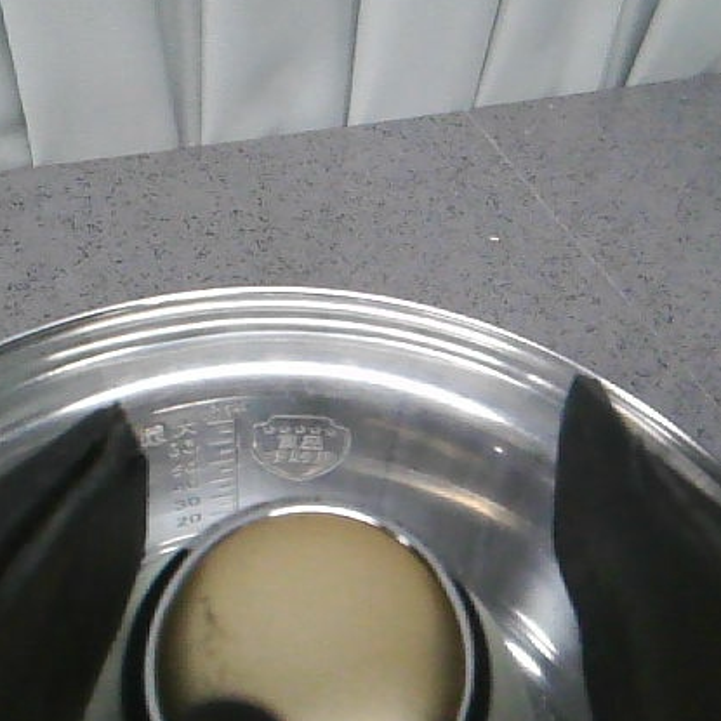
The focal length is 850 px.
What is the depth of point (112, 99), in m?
0.465
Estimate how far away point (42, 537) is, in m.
0.082
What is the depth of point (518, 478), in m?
0.219
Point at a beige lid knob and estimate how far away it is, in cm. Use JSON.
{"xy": [311, 624], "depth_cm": 10.8}
